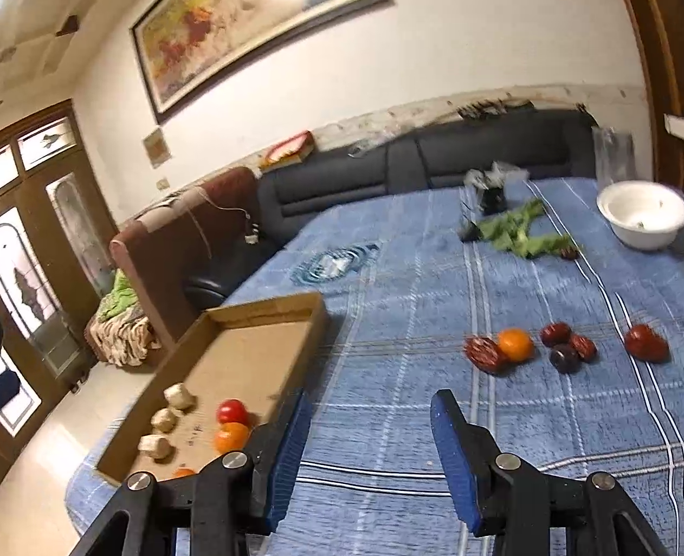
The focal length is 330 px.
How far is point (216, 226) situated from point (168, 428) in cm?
156.5

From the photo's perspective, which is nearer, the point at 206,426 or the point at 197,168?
the point at 206,426

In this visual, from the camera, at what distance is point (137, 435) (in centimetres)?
31.0

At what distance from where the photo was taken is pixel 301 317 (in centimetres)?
43.5

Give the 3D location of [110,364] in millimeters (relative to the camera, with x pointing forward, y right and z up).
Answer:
(2346, -2058, -698)

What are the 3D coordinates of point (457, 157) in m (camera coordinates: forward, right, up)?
(1.273, 0.472, 0.512)

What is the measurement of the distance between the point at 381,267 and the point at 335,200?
1135mm

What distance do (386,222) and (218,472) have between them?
0.642 metres

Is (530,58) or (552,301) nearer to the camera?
(552,301)

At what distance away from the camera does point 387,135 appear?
1.426 metres

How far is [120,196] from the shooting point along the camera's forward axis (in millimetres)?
2788

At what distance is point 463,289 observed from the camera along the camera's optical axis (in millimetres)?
383

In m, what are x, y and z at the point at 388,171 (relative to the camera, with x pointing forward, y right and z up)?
(1.426, 0.199, 0.478)

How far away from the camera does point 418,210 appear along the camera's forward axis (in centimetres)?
67.9

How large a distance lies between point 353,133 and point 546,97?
998 millimetres

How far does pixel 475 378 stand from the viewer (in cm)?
26.6

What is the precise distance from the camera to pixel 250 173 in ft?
6.569

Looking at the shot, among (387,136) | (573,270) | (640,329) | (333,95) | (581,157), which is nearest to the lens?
(640,329)

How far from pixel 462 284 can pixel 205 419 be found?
13.36 inches

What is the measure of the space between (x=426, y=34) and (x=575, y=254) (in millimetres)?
1436

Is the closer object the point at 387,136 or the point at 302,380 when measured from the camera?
the point at 302,380

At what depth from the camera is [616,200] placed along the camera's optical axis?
370 mm

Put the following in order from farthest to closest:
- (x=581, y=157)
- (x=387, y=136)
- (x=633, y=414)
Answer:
1. (x=387, y=136)
2. (x=581, y=157)
3. (x=633, y=414)
